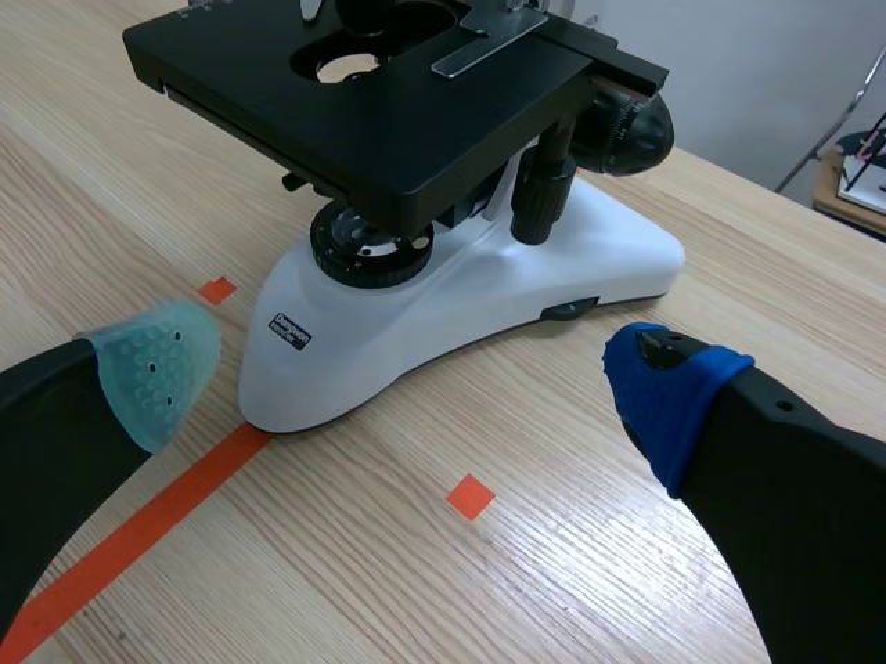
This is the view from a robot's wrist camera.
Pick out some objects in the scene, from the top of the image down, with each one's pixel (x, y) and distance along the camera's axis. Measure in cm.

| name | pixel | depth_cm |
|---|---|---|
| white and black microscope | [447, 141] | 17.1 |
| red tape square | [215, 292] | 35.8 |
| red tape square | [471, 497] | 29.2 |
| red tape strip | [44, 613] | 24.1 |

